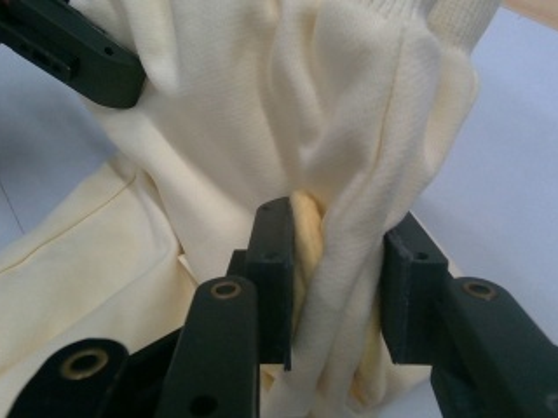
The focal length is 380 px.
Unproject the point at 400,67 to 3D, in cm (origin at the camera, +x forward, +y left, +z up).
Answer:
(7.1, -2.3, 2.7)

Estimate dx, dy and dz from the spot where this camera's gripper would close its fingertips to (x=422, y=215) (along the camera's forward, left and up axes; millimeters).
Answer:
(57, -52, 6)

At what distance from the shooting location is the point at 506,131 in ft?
0.610

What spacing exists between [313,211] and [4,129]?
23.3cm

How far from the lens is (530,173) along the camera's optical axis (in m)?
0.172

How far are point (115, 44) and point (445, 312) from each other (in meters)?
0.119

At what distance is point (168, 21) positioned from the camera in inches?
4.00

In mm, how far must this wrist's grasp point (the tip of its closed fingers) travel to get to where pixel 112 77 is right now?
80

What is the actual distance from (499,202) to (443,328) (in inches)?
4.81

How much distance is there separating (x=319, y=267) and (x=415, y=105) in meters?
0.038

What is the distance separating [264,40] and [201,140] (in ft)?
0.117

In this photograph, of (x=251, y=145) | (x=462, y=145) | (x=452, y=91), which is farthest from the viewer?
(x=462, y=145)

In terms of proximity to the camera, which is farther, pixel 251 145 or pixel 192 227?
pixel 192 227

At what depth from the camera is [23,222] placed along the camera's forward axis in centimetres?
19.9

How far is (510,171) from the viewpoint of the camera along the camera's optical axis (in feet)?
0.571

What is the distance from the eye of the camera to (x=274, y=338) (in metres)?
0.074

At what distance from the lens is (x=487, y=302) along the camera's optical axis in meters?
0.064

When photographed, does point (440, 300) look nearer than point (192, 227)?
Yes

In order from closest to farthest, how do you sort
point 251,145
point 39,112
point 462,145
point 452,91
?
1. point 452,91
2. point 251,145
3. point 462,145
4. point 39,112

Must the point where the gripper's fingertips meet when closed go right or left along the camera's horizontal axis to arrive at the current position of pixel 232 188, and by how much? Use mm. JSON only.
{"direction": "left", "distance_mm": 27}

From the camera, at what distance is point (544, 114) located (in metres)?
0.188

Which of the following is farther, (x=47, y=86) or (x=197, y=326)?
(x=47, y=86)

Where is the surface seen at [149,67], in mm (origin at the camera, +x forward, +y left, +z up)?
(113, 38, 42)

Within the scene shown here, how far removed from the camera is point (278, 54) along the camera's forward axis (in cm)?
8.8

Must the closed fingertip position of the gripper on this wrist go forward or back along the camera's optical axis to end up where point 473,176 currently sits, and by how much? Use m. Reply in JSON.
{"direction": "forward", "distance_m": 0.064}

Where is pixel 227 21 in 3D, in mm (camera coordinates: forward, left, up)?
(93, 13, 46)

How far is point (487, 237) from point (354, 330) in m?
0.106
